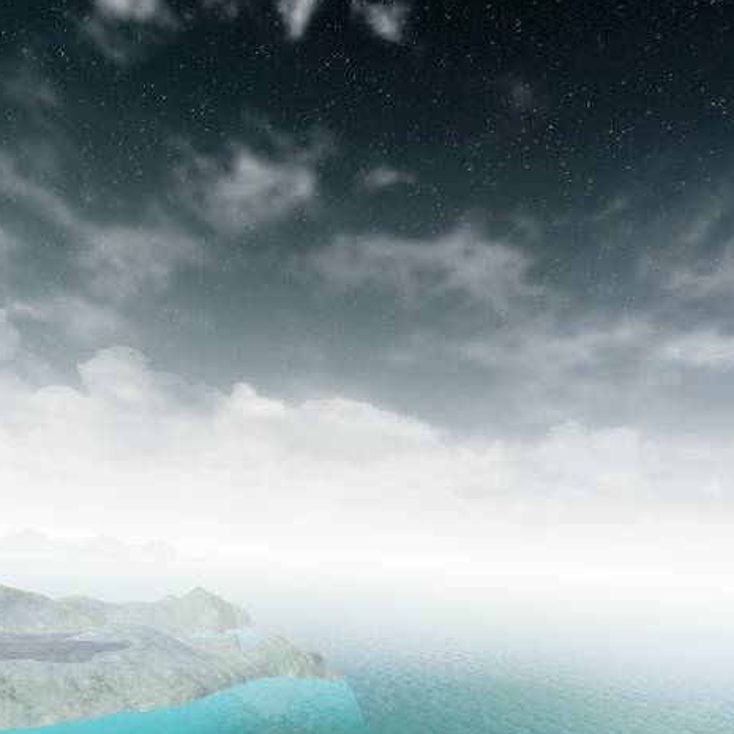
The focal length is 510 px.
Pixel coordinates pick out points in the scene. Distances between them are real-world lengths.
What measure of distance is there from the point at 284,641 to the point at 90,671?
2356 cm

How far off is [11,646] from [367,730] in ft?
122

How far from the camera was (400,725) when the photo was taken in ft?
238

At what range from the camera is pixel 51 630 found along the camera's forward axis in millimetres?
56137

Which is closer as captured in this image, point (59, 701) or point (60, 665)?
point (59, 701)

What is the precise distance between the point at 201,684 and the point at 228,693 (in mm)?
3698

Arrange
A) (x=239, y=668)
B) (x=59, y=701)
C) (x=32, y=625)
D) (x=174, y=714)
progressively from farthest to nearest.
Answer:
1. (x=32, y=625)
2. (x=239, y=668)
3. (x=174, y=714)
4. (x=59, y=701)

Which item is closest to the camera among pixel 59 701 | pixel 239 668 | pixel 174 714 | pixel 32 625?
pixel 59 701

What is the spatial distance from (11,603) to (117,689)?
97.5 feet

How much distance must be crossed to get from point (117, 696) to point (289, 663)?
2161 centimetres

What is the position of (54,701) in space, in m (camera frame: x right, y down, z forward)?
(-24.95, 26.93, 35.92)

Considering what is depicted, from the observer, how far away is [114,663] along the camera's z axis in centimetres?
4367

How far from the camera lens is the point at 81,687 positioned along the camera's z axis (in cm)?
3870

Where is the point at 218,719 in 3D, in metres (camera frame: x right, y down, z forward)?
(-14.20, 33.68, 44.13)

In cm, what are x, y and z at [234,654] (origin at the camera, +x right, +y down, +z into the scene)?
(-1654, 3582, 5806)

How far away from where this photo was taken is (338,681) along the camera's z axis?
55405 mm

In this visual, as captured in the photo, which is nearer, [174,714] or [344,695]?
[174,714]

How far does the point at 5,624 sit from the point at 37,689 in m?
26.5

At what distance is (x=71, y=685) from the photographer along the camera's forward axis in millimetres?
38347

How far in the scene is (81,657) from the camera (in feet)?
141

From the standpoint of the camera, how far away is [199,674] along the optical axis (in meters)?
46.4

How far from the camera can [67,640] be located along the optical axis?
48.9 m
